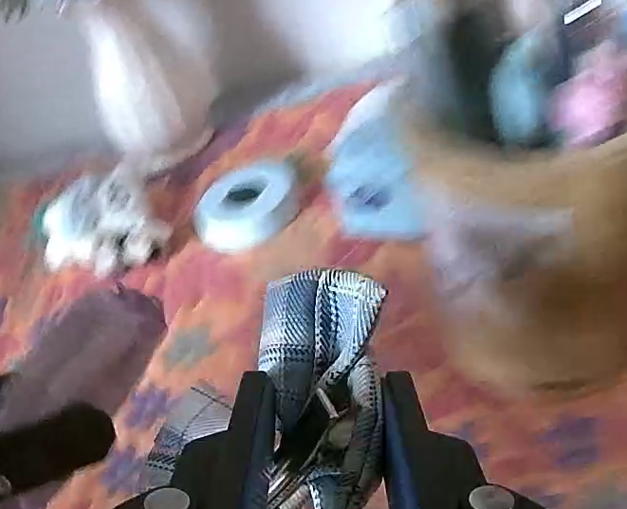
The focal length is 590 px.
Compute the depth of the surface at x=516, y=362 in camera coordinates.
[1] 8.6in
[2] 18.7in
1

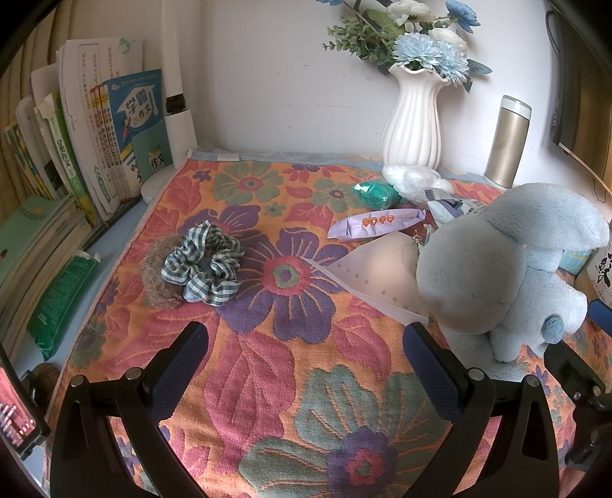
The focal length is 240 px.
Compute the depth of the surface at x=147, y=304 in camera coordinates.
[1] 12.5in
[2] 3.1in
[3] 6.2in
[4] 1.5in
3

